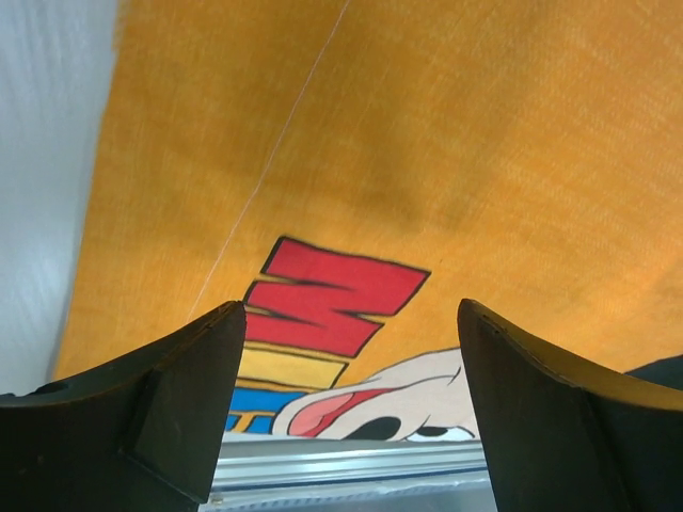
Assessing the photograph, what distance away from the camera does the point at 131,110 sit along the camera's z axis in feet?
0.38

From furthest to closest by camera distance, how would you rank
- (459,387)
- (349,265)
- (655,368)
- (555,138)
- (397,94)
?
(655,368) > (459,387) > (349,265) > (555,138) > (397,94)

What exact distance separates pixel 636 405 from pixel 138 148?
0.13 m

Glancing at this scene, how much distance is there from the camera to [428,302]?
205 mm

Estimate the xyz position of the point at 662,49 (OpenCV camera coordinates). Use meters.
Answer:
(0.098, -0.064, 0.128)

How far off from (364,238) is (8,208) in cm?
12.1

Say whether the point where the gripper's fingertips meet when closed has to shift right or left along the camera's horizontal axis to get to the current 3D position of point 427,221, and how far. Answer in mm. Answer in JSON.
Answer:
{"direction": "right", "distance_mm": 31}

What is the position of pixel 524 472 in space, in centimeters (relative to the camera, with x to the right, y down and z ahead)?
(3.9, 4.7, 9.1)

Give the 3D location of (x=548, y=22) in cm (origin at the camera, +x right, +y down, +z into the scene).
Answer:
(5.7, -6.6, 11.7)

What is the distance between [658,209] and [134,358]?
0.21 m

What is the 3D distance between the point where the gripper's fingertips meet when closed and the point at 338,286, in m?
0.04

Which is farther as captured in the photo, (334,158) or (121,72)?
(334,158)

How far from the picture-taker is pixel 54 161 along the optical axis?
12.4 cm

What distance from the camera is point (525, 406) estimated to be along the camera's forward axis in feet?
0.30

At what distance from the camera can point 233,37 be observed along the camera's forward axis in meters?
0.11

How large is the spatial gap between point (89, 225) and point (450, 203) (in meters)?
0.13

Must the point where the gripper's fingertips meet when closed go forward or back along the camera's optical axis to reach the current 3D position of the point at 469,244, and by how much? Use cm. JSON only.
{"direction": "forward", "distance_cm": 2.9}

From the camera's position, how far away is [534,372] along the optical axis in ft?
0.28

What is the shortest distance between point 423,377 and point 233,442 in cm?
14.6

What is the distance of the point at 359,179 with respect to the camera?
0.14 m

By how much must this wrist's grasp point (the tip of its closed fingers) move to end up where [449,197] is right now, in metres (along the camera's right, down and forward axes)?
(0.038, -0.041, 0.008)

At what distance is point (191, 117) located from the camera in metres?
0.12

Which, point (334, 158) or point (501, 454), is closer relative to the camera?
point (501, 454)

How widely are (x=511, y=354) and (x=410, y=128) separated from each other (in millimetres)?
76

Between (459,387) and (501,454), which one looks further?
(459,387)

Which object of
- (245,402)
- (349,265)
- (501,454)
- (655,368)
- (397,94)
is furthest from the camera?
(655,368)

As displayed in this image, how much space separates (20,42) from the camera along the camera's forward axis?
0.10 m
